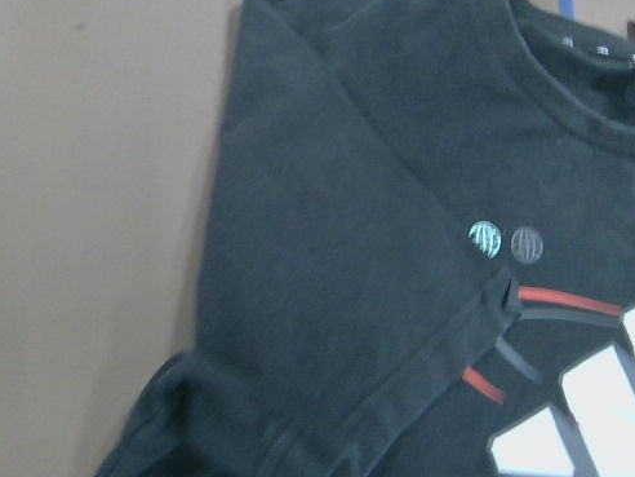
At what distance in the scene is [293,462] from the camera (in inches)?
10.02

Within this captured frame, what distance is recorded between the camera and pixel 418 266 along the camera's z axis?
0.978 ft

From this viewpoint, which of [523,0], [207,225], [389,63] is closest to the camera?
[207,225]

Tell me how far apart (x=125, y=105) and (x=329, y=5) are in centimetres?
12.7

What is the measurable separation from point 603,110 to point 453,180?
0.350ft

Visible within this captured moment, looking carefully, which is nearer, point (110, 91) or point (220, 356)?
point (220, 356)

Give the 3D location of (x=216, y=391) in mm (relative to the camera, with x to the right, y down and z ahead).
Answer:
(-43, 65, 255)

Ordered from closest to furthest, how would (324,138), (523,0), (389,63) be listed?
(324,138), (389,63), (523,0)

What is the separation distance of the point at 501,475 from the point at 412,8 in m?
0.246

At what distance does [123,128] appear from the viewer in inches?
11.50

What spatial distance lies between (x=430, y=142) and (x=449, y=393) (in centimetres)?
13.3

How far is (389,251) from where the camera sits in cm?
29.7

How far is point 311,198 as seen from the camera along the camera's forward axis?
30.0 cm

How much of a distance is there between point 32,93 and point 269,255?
13.8 centimetres

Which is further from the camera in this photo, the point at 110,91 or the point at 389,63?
the point at 389,63

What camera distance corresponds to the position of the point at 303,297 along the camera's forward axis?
274 millimetres

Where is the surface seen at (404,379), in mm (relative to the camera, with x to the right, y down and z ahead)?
(39, 63, 269)

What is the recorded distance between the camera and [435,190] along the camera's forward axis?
31.8cm

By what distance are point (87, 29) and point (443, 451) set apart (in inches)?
10.53

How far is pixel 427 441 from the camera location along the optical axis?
0.266 meters

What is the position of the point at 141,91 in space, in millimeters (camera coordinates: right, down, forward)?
(-88, -73, 300)

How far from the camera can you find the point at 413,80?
1.098 feet

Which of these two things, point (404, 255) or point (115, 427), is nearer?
point (115, 427)
